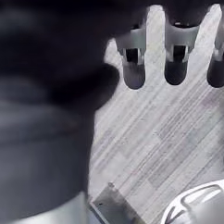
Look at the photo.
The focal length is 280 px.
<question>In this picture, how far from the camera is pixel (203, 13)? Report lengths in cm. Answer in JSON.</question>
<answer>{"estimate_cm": 10.3}</answer>
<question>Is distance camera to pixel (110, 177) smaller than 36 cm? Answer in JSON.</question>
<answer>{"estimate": false}</answer>
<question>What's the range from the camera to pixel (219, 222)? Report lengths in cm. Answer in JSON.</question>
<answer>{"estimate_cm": 9.7}</answer>
